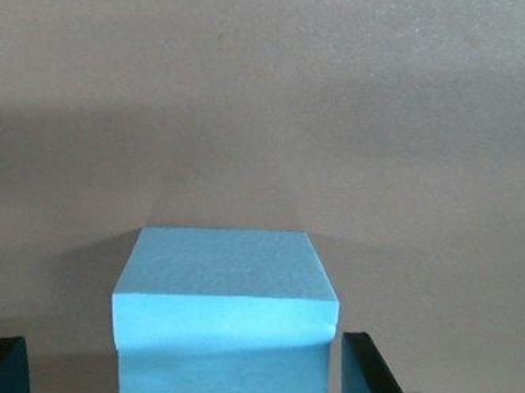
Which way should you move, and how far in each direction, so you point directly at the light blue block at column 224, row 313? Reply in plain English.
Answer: The planar move that aligns the end effector with the light blue block at column 224, row 313 is 1.2 centimetres to the right and 1.9 centimetres up.
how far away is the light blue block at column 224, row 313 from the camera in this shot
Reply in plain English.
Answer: The light blue block at column 224, row 313 sits 14.0 centimetres from the camera.
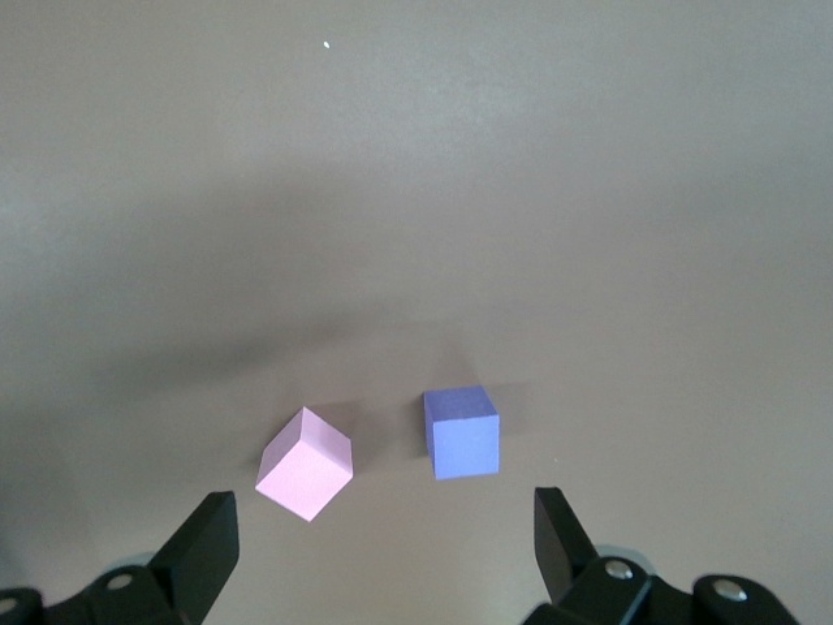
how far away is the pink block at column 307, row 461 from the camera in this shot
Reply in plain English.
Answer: The pink block at column 307, row 461 sits 42.9 centimetres from the camera.
